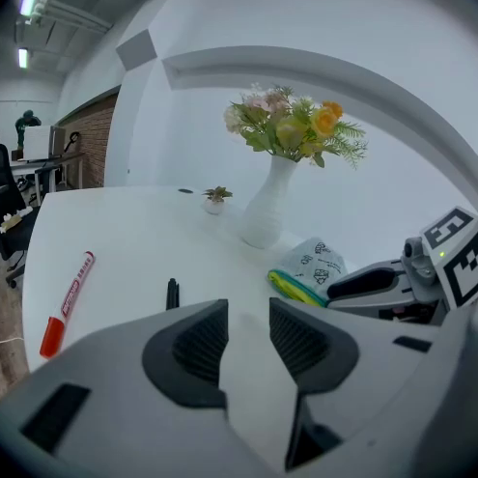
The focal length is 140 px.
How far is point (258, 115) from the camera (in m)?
0.235
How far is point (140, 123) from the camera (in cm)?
62.7
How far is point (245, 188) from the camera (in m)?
0.703
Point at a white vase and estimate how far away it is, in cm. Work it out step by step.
Pixel: (261, 223)
Opposite edges: (254, 246), (283, 158)
Size in the image = √((283 − 254)² + (246 − 158)²) = 93 px
Actual size ≈ 19.7 cm
Distance from the camera = focal length × actual size / size in the image = 140 × 19.7 / 93 = 29.7 cm
